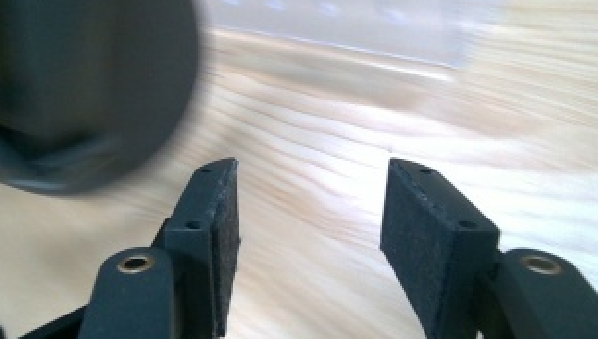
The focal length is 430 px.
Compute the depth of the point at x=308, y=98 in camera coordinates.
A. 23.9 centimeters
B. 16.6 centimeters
A
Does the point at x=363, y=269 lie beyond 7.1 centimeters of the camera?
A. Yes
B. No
A
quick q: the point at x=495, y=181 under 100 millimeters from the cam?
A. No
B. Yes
A
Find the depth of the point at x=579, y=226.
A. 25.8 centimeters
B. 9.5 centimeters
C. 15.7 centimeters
C
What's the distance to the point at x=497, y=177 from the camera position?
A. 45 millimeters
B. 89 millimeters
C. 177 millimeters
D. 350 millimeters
C
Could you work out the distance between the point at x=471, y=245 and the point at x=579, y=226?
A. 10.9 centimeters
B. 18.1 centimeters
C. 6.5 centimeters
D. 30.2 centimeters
A
